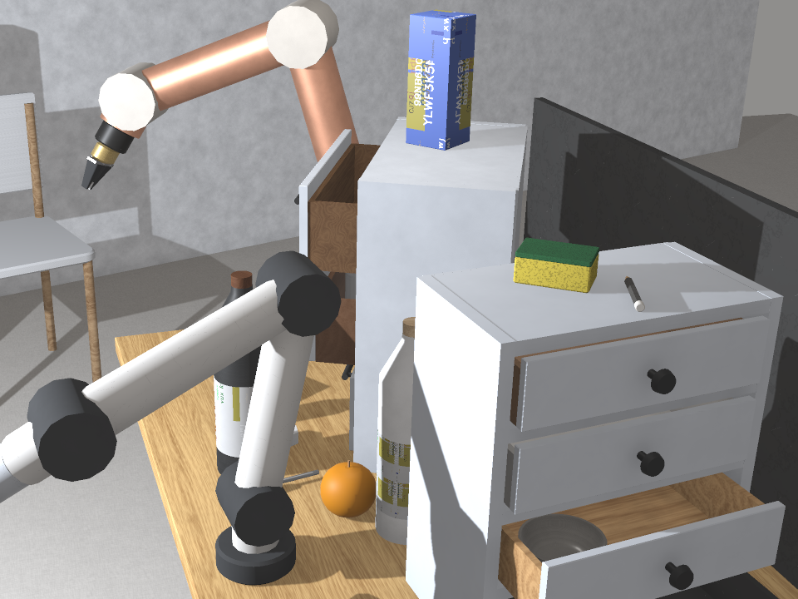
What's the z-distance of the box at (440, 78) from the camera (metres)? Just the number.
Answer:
1.64
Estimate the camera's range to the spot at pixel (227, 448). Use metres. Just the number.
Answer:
1.63
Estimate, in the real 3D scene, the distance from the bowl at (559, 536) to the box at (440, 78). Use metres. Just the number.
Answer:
0.70
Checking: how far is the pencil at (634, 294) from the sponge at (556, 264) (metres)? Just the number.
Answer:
0.09
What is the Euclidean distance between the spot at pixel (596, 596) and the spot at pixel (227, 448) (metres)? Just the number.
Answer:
0.65
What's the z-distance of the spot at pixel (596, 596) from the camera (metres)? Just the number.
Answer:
1.18
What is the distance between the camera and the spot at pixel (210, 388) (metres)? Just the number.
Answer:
1.92
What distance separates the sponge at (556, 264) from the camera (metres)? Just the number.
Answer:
1.24
